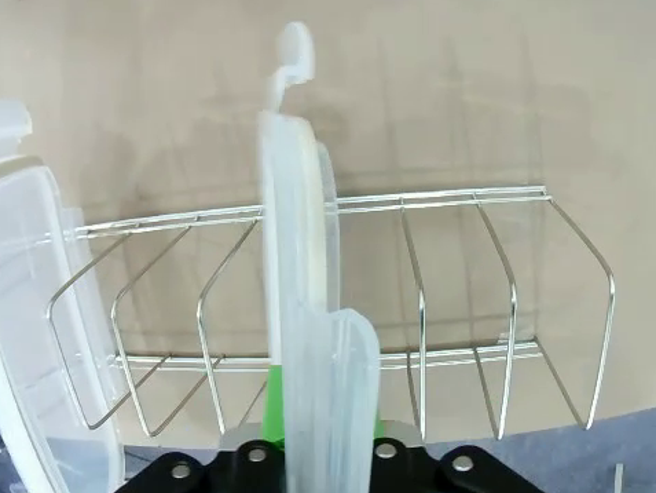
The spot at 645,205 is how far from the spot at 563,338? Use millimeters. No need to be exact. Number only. 89
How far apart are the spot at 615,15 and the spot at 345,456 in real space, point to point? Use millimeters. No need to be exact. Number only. 242
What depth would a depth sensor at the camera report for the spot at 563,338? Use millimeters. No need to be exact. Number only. 264
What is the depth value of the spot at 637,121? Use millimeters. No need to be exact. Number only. 221
